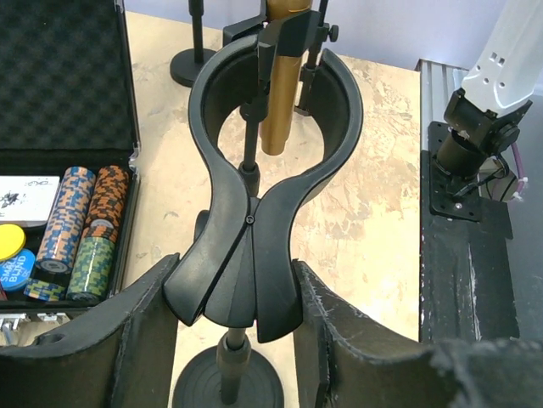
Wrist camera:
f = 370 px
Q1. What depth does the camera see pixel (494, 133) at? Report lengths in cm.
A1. 46.6

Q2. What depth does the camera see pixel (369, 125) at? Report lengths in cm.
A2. 64.0

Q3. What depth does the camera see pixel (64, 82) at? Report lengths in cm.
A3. 44.2

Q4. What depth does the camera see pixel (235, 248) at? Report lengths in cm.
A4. 12.5

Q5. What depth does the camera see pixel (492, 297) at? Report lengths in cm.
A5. 45.7

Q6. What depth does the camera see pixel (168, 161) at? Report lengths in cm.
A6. 54.6

